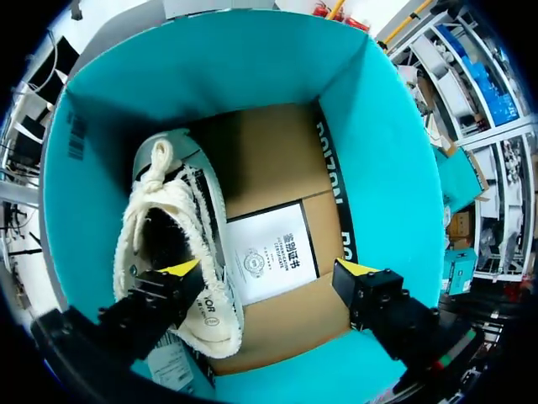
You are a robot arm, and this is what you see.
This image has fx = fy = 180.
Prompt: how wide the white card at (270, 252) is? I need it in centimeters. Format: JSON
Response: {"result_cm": 10.2}

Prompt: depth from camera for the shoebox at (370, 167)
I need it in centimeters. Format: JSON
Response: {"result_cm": 16.7}

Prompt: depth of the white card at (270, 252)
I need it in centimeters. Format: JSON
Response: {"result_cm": 21.9}

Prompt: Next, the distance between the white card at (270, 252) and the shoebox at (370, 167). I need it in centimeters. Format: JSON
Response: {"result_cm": 15.6}

